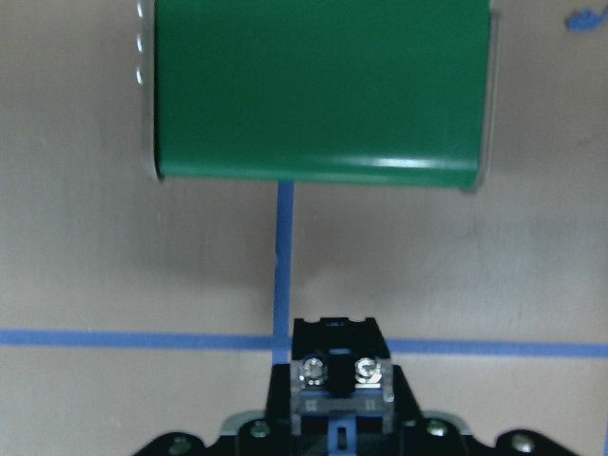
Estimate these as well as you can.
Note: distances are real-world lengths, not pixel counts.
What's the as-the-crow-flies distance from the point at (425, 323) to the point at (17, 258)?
~25.8 cm

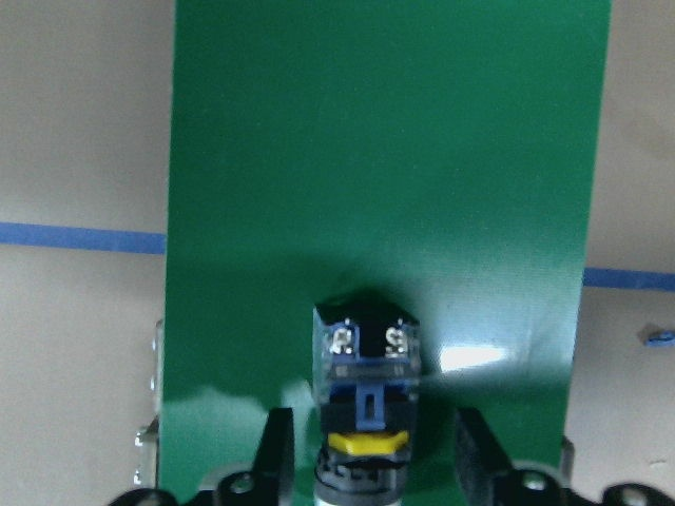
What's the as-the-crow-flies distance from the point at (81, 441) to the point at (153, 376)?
~4.8 cm

